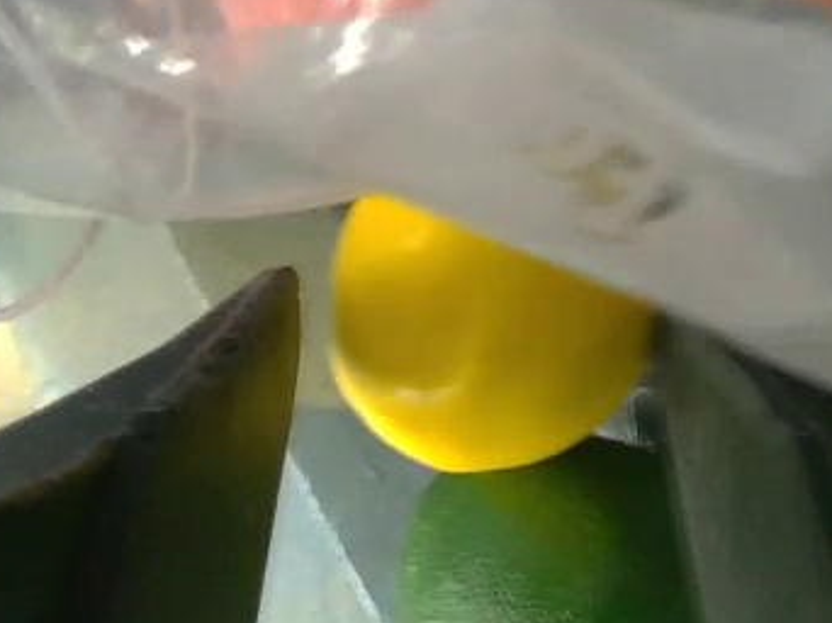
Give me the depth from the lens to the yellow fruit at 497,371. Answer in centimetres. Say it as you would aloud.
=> Fourteen centimetres
